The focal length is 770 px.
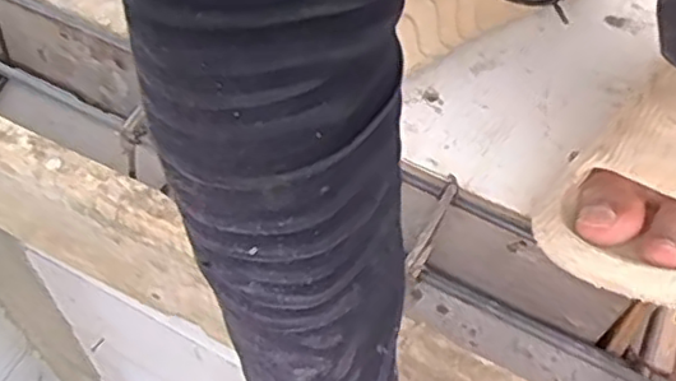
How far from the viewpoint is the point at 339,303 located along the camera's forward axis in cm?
28.7

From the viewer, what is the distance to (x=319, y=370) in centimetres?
29.6

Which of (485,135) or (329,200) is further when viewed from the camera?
(485,135)

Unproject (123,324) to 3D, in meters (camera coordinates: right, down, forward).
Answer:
(-0.231, 0.143, 0.807)

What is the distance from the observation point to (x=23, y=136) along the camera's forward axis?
503mm

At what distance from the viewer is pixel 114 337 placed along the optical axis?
86.3cm

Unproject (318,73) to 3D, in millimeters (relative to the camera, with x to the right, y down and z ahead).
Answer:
(-6, -36, 237)

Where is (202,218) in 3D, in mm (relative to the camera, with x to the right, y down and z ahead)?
(-45, 9, 252)

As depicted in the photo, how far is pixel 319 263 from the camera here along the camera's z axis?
269 millimetres

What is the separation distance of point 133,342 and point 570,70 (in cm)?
56.3

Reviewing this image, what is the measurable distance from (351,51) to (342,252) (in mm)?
74

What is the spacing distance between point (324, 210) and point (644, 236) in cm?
23.4

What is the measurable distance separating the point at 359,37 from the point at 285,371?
13.2cm

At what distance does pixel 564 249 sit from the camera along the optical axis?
417 mm

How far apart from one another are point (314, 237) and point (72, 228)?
36.0cm

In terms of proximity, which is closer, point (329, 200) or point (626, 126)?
point (329, 200)

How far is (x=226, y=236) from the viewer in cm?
25.7

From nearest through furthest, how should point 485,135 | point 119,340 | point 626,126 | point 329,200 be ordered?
point 329,200
point 626,126
point 485,135
point 119,340

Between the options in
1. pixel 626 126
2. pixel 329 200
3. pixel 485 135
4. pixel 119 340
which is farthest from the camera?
pixel 119 340

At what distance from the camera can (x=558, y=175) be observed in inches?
18.90

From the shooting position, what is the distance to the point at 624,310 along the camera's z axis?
0.481 m

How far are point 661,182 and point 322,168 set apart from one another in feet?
0.798
